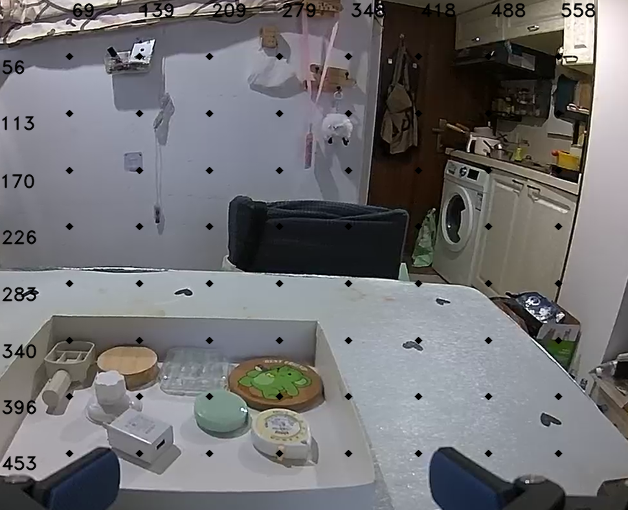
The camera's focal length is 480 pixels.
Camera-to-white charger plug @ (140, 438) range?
34.9 cm.
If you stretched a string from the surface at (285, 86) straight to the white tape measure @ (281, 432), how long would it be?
111.4 cm.
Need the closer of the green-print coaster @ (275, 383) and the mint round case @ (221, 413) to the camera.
The mint round case.
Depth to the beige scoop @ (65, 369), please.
44.2 cm.
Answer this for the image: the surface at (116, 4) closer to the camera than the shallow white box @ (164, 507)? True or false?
False.
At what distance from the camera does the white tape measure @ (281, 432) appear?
38.9 cm.
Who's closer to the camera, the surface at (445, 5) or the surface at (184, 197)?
The surface at (184, 197).
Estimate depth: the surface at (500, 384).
54.0 cm.
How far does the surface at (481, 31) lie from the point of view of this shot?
290.6 cm.
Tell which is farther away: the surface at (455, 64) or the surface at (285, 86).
The surface at (455, 64).
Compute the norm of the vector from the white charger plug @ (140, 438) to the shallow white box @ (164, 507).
9.0 cm.
